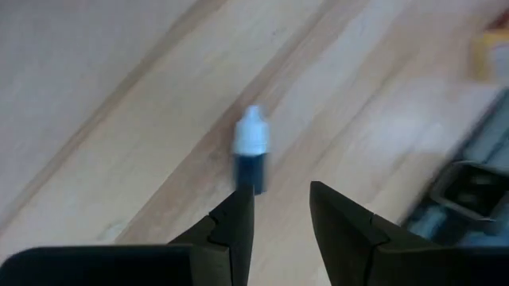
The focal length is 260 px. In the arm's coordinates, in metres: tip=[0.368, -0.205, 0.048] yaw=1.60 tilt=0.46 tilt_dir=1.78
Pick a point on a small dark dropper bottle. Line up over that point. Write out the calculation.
Small dark dropper bottle: at (251, 127)
Where the gripper would land: (248, 166)
Gap right in the image ≈ 0.004 m
Gap up in the image ≈ 0.020 m
Image right, in the arm's axes = (cos(yaw), sin(yaw)) = (cos(1.60), sin(1.60)) = (-0.029, 1.000)
Image up, in the arm's axes = (-sin(yaw), cos(yaw)) = (-1.000, -0.029)
Move = gap right × image right + gap up × image up = 0.004 × (-0.029, 1.000) + 0.020 × (-1.000, -0.029) = (-0.020, 0.003) m
New position = tip + move = (0.368, -0.205) + (-0.020, 0.003) = (0.348, -0.202) m
Distance to move = √((-0.020)² + 0.003²) = 0.02022 m
Already lined up (within 0.02 m)? 0.02022 ≥ 0.02, so no
